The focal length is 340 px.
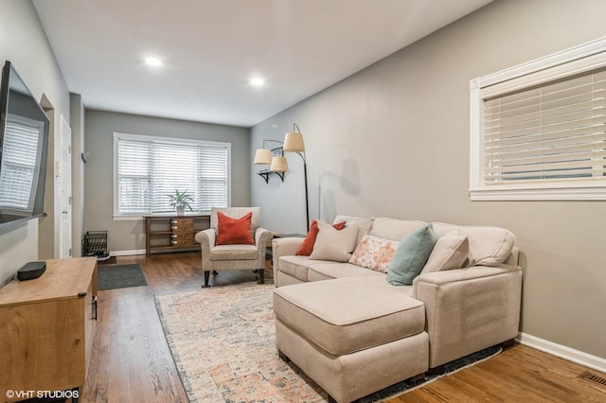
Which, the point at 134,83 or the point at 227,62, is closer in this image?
the point at 227,62

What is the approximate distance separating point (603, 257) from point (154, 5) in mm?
3554

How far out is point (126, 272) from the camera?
15.4 feet

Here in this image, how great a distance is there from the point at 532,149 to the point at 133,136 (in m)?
6.12

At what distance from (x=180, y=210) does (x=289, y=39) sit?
4189mm

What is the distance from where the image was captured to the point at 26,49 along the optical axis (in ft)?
8.00

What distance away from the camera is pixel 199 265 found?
5.25 metres

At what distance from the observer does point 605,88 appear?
2057mm

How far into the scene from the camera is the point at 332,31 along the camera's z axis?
3029 mm

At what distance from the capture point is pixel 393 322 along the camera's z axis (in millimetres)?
1746

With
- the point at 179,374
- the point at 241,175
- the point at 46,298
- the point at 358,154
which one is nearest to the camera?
the point at 46,298

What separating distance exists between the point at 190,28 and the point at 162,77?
4.61ft

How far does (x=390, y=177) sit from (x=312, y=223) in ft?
3.12

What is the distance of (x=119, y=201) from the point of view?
6.10 metres

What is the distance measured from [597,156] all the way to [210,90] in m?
4.25

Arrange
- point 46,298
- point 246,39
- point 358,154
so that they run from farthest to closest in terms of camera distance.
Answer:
point 358,154
point 246,39
point 46,298

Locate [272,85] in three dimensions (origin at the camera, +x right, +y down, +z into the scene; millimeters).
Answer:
(-409, -1543, 4473)

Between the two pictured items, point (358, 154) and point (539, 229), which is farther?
point (358, 154)

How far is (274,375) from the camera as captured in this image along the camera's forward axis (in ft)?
6.45

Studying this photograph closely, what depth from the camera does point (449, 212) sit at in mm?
2912

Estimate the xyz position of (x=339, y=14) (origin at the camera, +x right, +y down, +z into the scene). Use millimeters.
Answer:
(298, -1529, 2750)

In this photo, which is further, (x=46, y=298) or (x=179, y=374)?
(x=179, y=374)

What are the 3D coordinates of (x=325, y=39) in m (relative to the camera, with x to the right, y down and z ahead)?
(0.21, -1.53, 3.17)
